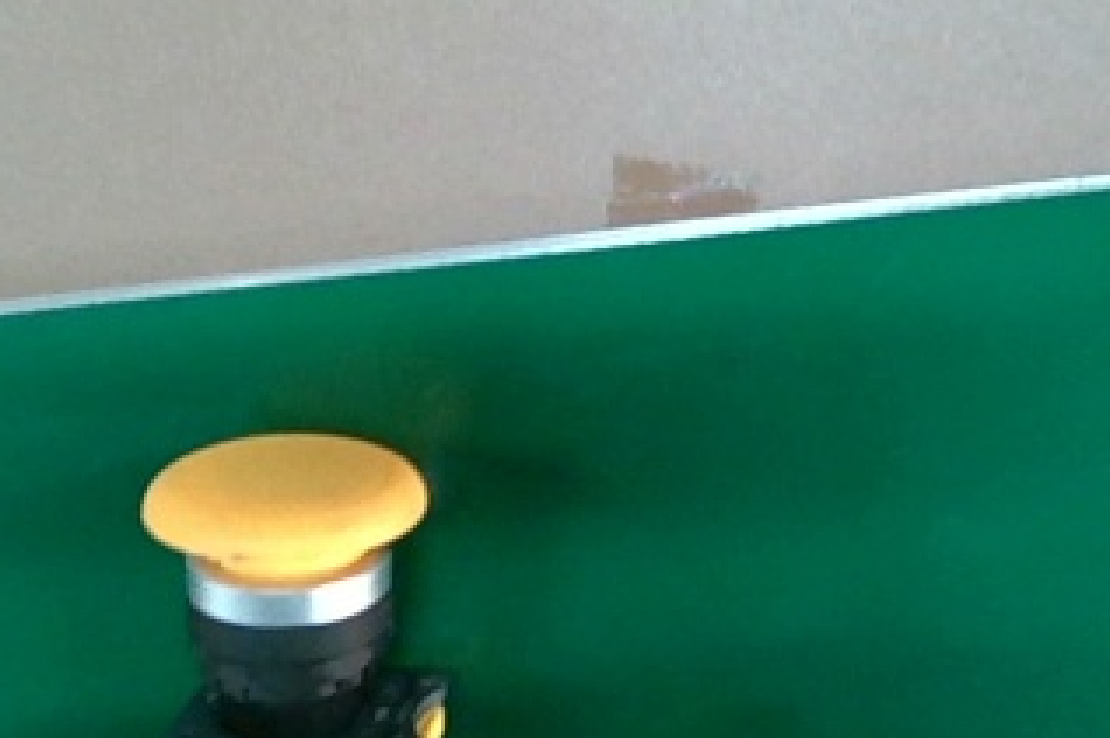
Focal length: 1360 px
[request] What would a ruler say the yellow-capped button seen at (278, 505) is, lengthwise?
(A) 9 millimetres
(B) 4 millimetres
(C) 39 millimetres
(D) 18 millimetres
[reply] C
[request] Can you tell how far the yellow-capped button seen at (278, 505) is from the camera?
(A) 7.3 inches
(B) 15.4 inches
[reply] A
